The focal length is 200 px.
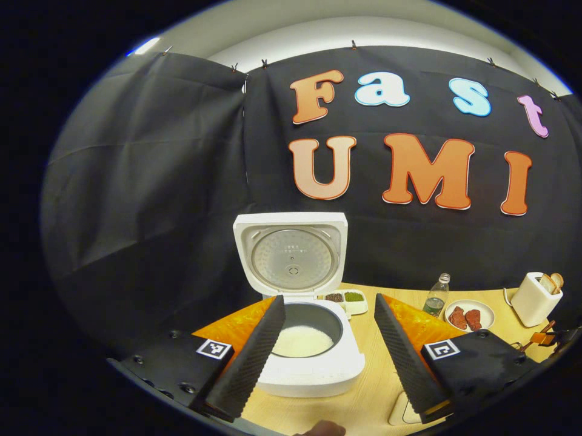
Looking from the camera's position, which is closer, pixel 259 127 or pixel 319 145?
pixel 319 145

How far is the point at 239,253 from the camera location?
41.9cm

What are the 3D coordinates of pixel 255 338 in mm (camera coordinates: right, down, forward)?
(-23, 73, 85)

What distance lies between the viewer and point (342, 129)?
70.0 cm

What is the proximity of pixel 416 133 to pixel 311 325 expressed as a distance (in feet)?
2.57

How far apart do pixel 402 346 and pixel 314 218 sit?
0.31 meters

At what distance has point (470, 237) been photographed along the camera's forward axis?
472 millimetres

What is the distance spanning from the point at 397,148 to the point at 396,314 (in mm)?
671

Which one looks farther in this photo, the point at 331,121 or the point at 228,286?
the point at 228,286

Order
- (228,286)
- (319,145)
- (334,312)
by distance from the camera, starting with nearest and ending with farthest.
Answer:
(334,312) → (319,145) → (228,286)

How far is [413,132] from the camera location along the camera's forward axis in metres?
0.52

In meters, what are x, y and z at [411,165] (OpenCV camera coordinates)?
(0.412, -0.216, 0.560)

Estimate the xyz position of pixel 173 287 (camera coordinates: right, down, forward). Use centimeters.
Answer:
(-52.0, 32.2, 66.6)

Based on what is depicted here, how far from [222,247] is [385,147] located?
89.8 cm

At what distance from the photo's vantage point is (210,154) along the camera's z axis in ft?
2.72

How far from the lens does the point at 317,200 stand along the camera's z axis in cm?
86.3

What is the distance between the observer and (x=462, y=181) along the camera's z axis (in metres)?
0.46

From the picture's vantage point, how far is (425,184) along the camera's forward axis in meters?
0.54

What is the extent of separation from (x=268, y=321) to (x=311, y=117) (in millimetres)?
903

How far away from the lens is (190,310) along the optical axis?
727 mm

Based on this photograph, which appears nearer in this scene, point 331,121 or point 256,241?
point 256,241

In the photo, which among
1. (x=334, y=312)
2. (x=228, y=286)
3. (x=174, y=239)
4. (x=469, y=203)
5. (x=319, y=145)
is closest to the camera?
(x=334, y=312)

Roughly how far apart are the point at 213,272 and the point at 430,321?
963mm
